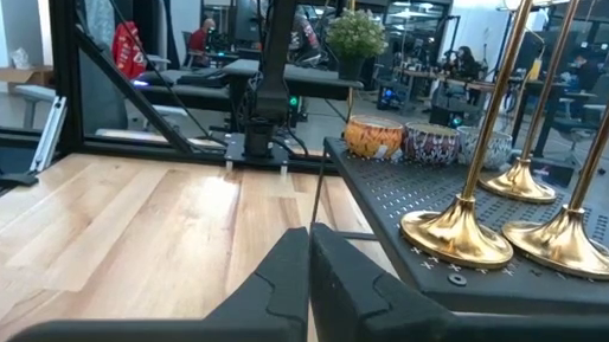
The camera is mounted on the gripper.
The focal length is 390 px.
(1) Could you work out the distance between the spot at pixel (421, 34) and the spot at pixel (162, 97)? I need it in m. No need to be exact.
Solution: Approx. 3.6 m
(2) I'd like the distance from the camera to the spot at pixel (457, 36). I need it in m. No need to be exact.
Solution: Approx. 4.2 m
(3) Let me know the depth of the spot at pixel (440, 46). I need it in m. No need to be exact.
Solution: Approx. 4.1 m
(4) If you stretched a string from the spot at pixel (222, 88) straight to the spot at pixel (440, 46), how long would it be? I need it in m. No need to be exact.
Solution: Approx. 3.4 m
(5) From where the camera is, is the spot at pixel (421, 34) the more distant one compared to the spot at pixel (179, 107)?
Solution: Yep
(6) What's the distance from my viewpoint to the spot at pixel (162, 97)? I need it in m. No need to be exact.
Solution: Approx. 1.2 m
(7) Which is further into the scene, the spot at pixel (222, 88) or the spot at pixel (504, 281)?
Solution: The spot at pixel (222, 88)
